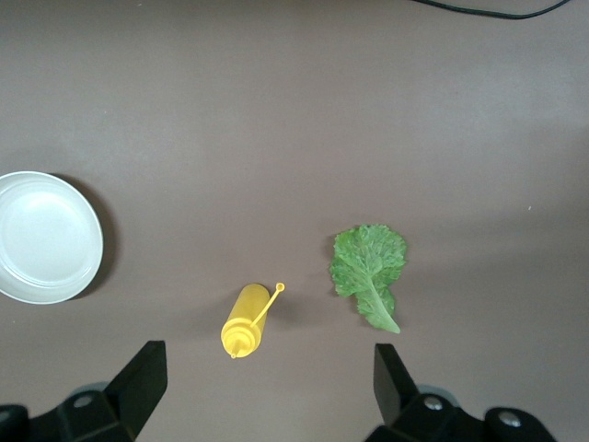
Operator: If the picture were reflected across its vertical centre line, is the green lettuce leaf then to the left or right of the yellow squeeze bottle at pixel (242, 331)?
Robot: left
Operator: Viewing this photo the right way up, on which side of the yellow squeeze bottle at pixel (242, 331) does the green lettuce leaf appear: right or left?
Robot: right
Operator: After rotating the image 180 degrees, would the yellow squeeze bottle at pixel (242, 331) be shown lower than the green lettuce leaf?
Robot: no
